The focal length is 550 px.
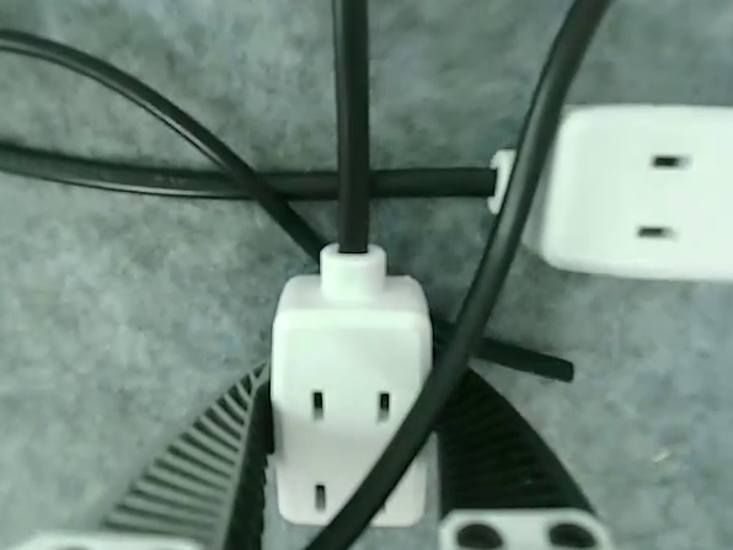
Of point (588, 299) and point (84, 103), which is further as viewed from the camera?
point (588, 299)

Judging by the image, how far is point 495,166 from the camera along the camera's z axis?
10.8 centimetres

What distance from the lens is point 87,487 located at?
0.416 ft

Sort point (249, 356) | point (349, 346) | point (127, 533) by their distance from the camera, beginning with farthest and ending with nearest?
point (249, 356)
point (349, 346)
point (127, 533)

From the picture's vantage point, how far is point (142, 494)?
82mm

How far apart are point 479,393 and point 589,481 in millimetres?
52

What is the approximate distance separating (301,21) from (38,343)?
0.275 feet

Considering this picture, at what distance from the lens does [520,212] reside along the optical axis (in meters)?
0.096

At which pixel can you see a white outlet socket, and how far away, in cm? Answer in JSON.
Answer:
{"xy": [351, 342], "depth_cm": 9.7}

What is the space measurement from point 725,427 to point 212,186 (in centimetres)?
13.2

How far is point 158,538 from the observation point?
0.073 m

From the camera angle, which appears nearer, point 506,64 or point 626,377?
point 506,64

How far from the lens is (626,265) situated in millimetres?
100

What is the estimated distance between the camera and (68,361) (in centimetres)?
11.7

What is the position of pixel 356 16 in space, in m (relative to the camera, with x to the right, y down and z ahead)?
(-0.002, -0.040, 0.086)

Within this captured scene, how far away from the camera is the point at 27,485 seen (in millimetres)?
125

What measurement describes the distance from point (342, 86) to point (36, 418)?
9.7 centimetres

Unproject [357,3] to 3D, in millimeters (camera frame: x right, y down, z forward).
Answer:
(-1, -42, 85)
